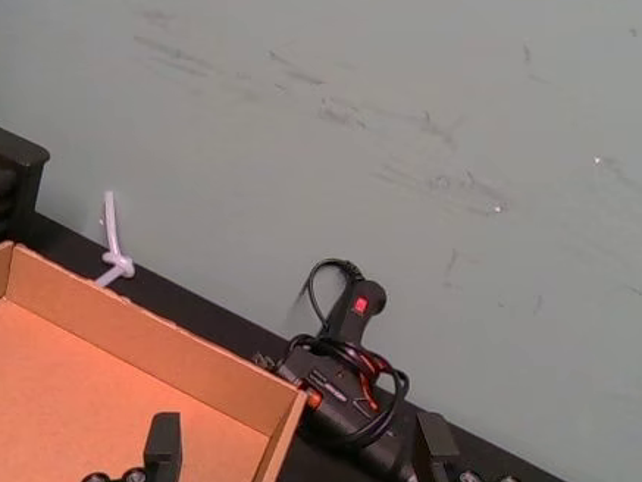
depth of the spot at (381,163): 384 mm.
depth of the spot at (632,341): 386 mm.
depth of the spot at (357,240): 404 mm.
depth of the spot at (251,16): 374 mm.
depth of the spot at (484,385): 418 mm.
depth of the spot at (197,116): 403 mm.
